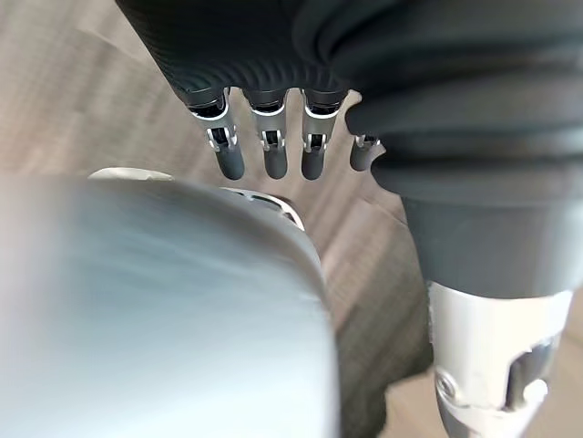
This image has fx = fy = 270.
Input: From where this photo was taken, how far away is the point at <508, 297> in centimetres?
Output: 5.5 cm
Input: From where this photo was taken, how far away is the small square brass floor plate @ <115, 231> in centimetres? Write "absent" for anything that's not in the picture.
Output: absent
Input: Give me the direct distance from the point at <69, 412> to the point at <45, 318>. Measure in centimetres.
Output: 4.0 cm
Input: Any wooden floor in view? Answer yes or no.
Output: yes
